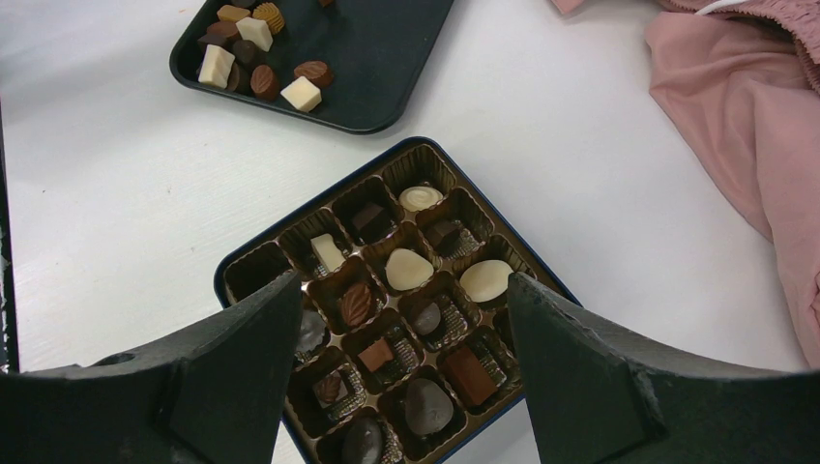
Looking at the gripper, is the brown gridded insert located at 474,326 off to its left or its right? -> Right
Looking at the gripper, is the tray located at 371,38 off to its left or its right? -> Left
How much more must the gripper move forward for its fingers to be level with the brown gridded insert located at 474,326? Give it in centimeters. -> 4.2 centimeters
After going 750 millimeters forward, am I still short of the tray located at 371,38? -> Nope
